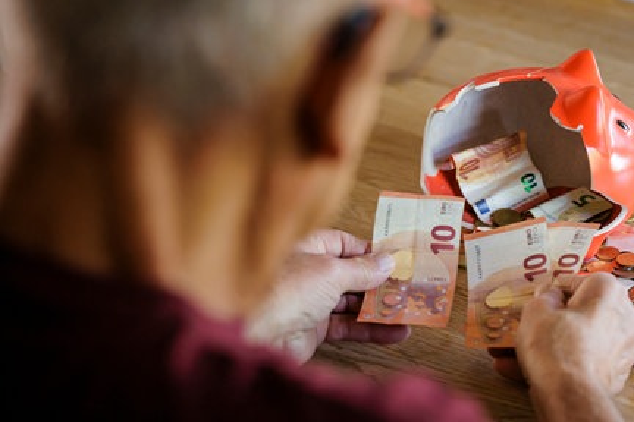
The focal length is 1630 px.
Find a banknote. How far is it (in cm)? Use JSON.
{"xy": [416, 258], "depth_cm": 137.6}
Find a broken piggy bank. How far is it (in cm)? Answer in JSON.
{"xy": [555, 135], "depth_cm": 145.8}
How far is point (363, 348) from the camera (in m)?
1.313
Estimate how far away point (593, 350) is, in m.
1.227
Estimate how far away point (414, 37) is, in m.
1.011
